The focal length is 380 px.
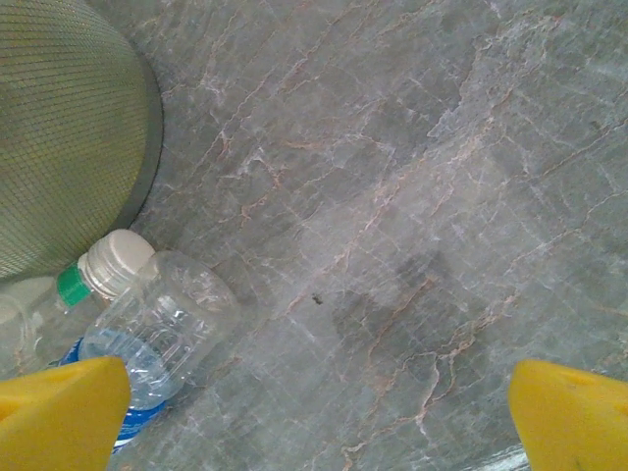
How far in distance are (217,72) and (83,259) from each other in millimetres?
157

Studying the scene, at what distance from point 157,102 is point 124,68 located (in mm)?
32

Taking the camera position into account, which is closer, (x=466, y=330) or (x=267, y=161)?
(x=466, y=330)

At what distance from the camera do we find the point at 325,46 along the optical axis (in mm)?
256

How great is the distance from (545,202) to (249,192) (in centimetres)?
17.9

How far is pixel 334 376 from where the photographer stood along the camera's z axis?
232mm

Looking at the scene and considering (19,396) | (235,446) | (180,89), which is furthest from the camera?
(180,89)

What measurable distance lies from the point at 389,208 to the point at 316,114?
80mm

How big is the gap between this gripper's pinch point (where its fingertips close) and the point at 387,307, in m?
0.141

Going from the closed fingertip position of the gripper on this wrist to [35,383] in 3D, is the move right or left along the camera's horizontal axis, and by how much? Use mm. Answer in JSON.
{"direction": "left", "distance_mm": 56}

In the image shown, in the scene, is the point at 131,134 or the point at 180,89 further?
the point at 180,89

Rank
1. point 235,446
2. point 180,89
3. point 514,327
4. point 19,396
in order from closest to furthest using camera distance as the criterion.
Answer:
1. point 19,396
2. point 514,327
3. point 235,446
4. point 180,89

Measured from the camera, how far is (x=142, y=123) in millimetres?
263

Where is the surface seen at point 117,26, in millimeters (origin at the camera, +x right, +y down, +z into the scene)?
(-162, -166, 307)

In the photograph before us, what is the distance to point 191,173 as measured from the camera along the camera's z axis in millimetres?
273

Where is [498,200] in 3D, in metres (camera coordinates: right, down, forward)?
(0.103, -0.018, 0.218)

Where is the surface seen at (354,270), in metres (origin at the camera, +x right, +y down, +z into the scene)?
(0.023, 0.023, 0.236)

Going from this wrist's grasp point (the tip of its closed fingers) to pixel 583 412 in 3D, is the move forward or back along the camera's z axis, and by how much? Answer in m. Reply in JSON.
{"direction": "back", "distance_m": 0.024}

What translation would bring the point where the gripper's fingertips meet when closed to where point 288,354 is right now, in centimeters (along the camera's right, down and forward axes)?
(-1.9, 4.2, 14.8)

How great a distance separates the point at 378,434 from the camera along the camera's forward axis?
0.730 feet

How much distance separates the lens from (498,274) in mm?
214

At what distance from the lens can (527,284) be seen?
210mm

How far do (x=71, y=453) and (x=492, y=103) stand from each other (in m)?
0.244

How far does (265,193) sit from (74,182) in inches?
4.35

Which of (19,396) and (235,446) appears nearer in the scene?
(19,396)

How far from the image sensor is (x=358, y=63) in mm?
249

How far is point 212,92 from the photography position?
0.905ft
